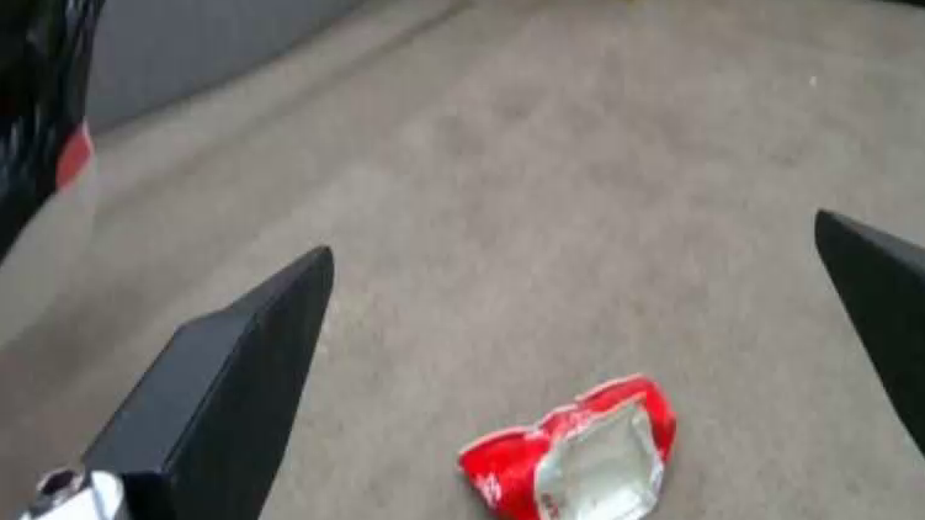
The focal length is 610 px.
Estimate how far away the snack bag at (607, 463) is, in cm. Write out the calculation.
True size ≈ 14.5 cm
Edges: (495, 513), (674, 435)
Size in pixels = √((674 − 495)² + (513 − 435)²) = 195 px
Distance from the camera = focal length × true size ÷ size in pixels = 610 × 14.5 ÷ 195 = 45.4 cm
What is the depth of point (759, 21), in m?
1.294
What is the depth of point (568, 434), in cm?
44.8
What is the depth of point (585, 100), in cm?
98.8
